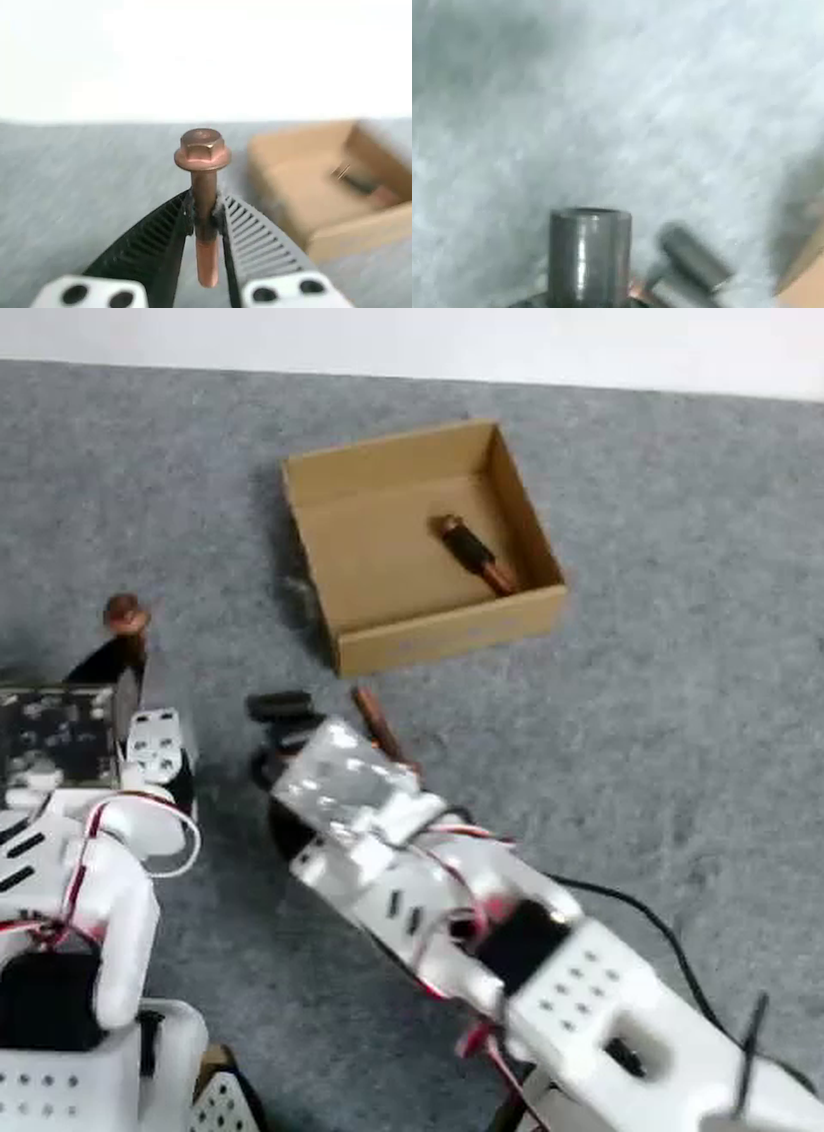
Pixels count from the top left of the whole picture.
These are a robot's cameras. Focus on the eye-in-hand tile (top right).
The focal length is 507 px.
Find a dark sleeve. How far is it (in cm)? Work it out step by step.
Pixel: (589, 275)
Endpoints: (547, 291), (627, 292)
Size in the image = sqrt((627 - 547)^2 + (292 - 291)^2) = 80 px
Actual size: about 1.8 cm
Depth = focal length * actual size / size in the image = 507 * 1.8 / 80 = 11.4 cm
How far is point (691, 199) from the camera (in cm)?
26.8
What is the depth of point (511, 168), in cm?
26.1
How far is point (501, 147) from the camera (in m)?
0.266
